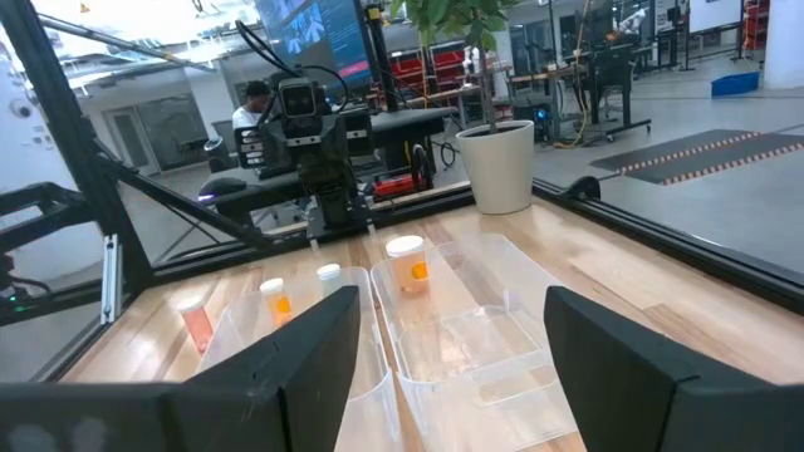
From the wrist camera view, how far is the bin near (x=465, y=328) from the fingertips (cm)? Answer in a sentence. -> The separation between the fingertips and the bin near (x=465, y=328) measures 29.5 centimetres.
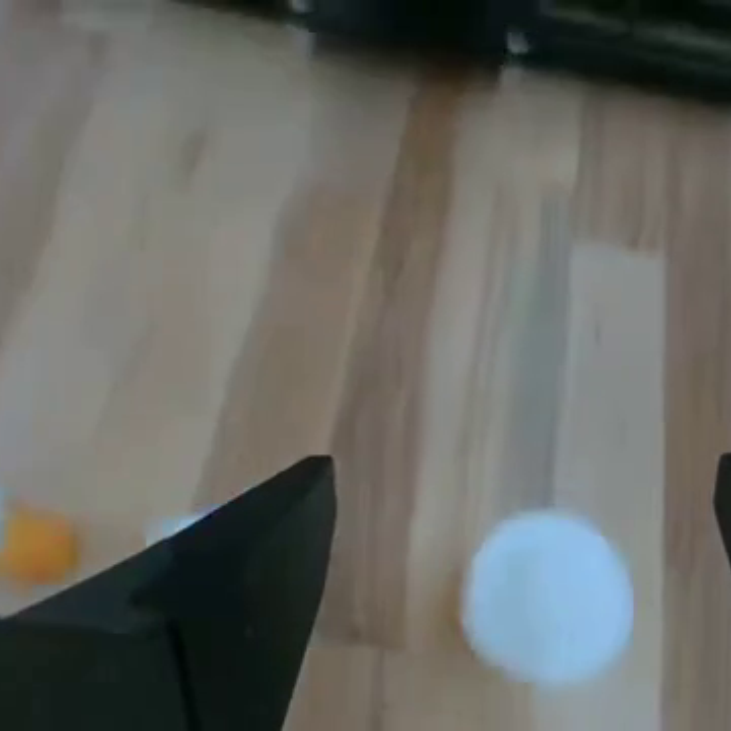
From the wrist camera view, how far is the bottle near (x=545, y=591) from the fingertips (cm)? Answer in a sentence. -> The separation between the fingertips and the bottle near (x=545, y=591) measures 7.7 centimetres.
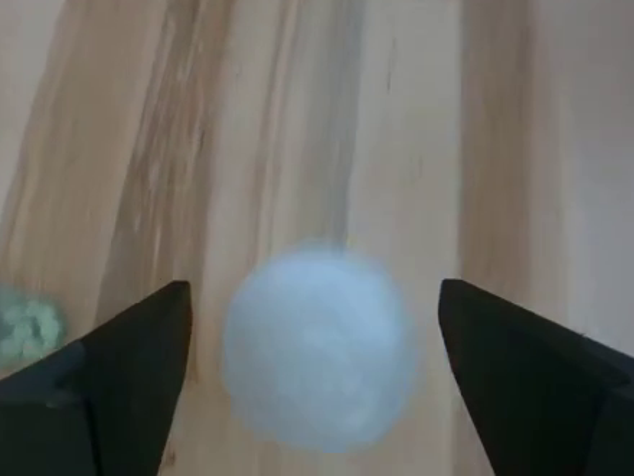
From the wrist camera view, how far is the white-capped bottle near (x=319, y=346) from the fingertips (cm)? Answer in a sentence. -> The separation between the fingertips and the white-capped bottle near (x=319, y=346) measures 1.2 centimetres.
